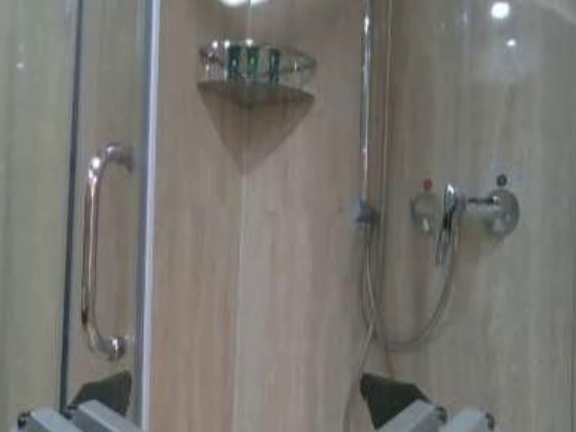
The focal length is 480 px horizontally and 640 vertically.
Of pixel (563, 54) and the shower door handle at (91, 250), the one with the larger depth is pixel (563, 54).
The distance between the lens and pixel (261, 15) is 1351 mm.
For pixel (102, 11) versus pixel (194, 139), the deeper object is pixel (194, 139).
The real-world distance between the shower door handle at (91, 250) and pixel (102, 11) is approximately 178 mm.
Comparing pixel (400, 129) and pixel (111, 317), the smaller distance from the camera belongs to pixel (111, 317).
The camera is separated from pixel (470, 62) by 1069 mm.
